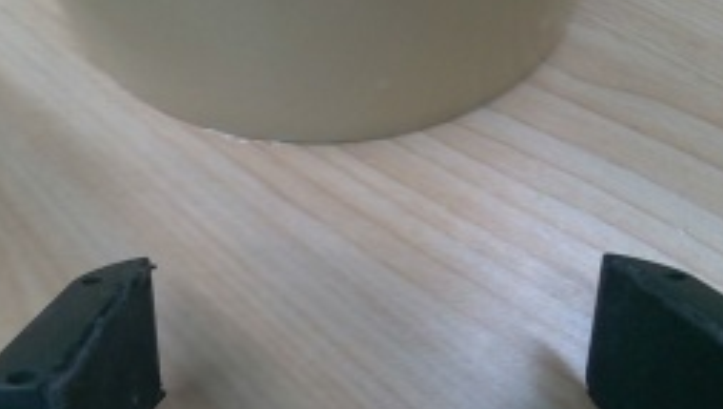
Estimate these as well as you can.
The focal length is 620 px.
Straight-line distance, the surface at (372,301) to the surface at (32,310), in cm?

6.3 cm

depth from camera for the surface at (441,338)
Answer in cm.

11.0 cm

If I'm looking through this camera, how far away is the surface at (372,301), in cm?

11.3 cm

What distance is the surface at (21,367) from the camera at, in cm?

5.8 cm

What's the camera depth reading for the surface at (32,310), in cm?

10.9 cm

From the camera, how far is the surface at (224,207), in cm?

12.3 cm

What distance is the surface at (441,218) from the camera at, in cm?

12.3 cm

